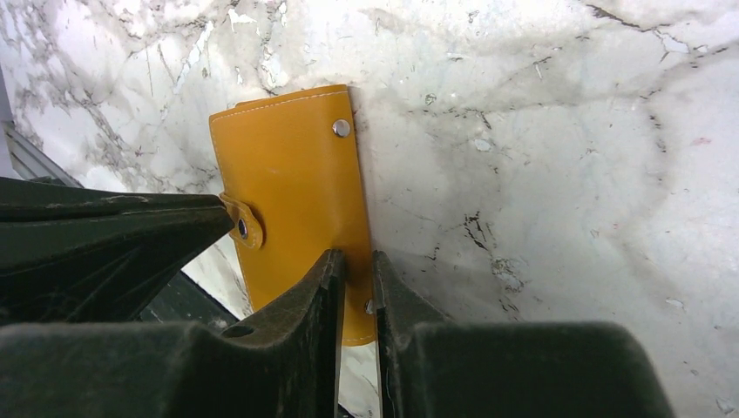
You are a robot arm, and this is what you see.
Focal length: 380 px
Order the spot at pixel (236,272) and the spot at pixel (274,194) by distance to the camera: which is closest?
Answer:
The spot at pixel (274,194).
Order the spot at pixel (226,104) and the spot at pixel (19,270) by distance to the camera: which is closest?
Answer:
The spot at pixel (19,270).
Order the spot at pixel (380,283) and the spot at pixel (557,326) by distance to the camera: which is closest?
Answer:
The spot at pixel (557,326).
